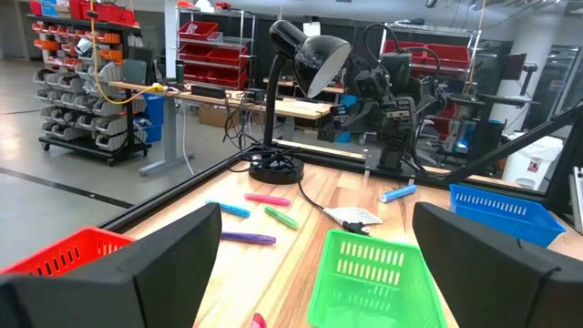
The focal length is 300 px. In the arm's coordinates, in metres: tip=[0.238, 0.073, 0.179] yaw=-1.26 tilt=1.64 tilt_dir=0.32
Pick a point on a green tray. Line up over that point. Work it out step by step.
Green tray: at (369, 274)
Spot straight below the gripper: below the picture
Gap right in the picture: about 0.103 m
Gap up in the picture: about 0.217 m
Picture right, in the arm's axes = (cos(yaw), sin(yaw)) = (cos(-1.26), sin(-1.26)) = (0.306, -0.952)
Picture up, in the arm's axes = (-sin(yaw), cos(yaw)) = (0.952, 0.306)
Move = gap right * picture right + gap up * picture up = 0.103 * (0.306, -0.952) + 0.217 * (0.952, 0.306) = (0.238, -0.032) m
New position = tip + move = (0.238, 0.073) + (0.238, -0.032) = (0.476, 0.041) m
Distance to move = sqrt(0.238^2 + (-0.032)^2) = 0.240 m
Lined up before moving (within 0.02 m)? 0.240 >= 0.02, so no
